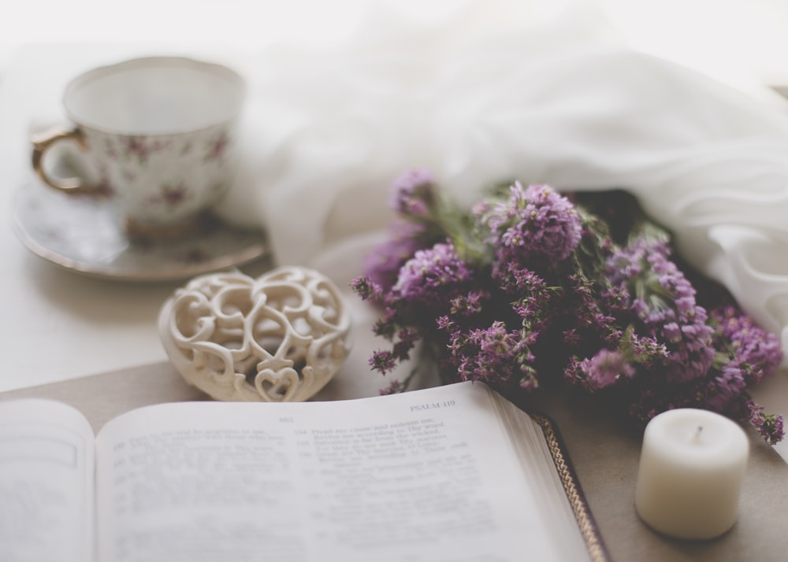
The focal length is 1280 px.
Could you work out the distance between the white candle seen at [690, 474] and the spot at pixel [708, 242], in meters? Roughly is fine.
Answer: Roughly 0.14 m.
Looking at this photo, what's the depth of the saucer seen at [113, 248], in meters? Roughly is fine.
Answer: 0.66 m, roughly.
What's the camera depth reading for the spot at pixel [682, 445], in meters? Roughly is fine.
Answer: Roughly 0.50 m from the viewpoint.
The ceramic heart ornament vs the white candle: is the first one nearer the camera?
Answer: no
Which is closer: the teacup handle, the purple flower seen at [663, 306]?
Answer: The purple flower is nearer the lens.
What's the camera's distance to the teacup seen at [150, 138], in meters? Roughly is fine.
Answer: I'd estimate 0.62 m.
